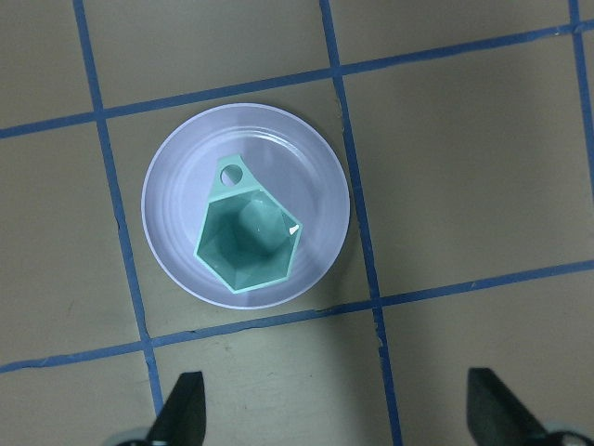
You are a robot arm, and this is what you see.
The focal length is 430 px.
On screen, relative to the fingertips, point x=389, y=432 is lower.
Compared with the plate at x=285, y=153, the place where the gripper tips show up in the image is lower.
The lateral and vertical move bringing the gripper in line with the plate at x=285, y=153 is 2.9 cm to the left and 9.7 cm up.
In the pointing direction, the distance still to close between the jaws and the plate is 28.0 cm.
